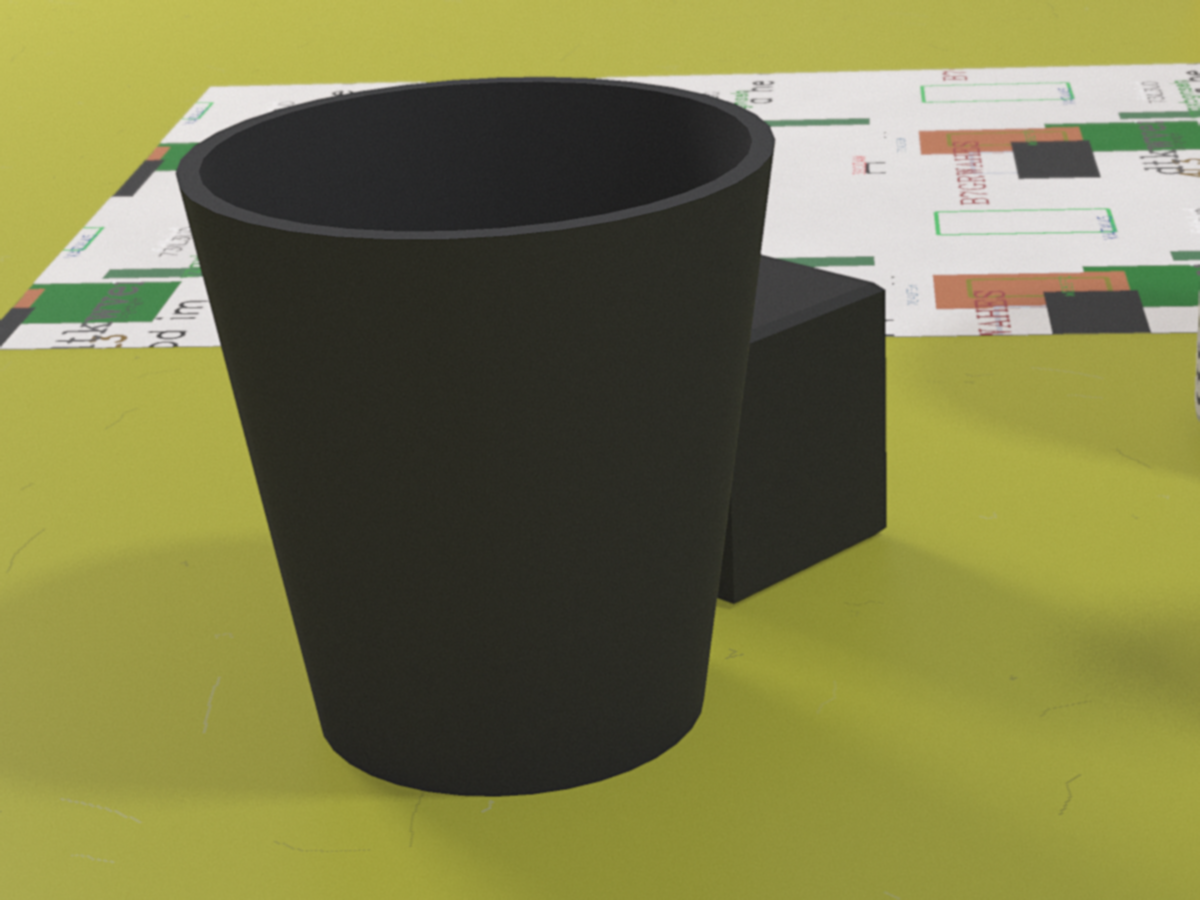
### What is the Euclidean distance between the spot at column 945, row 158 and the cup at column 491, row 407? Give it in cm. Digits only.
32.1

### If I'm looking through this camera, how far away is the cup at column 491, row 407? Give it in cm. Digits only.
31.5

### i need the depth for the spot at column 503, row 109
Give it in cm. Digits only.
37.4

### How much distance separates the camera from the spot at column 1065, row 324? Give it in cm. Digits only.
50.5

### Is the spot at column 945, row 158 more remote from the camera than the spot at column 852, row 395?
Yep

### What's the distance to the spot at column 820, row 21 from the camera position? Give it in cm. Digits only.
75.6

### Okay, the spot at column 782, row 303 versus the spot at column 741, row 863: which one's closer to the camera?
spot at column 741, row 863

### How far is the spot at column 820, row 21 to the spot at column 503, row 109? Give it in cm. Digits only.
39.7

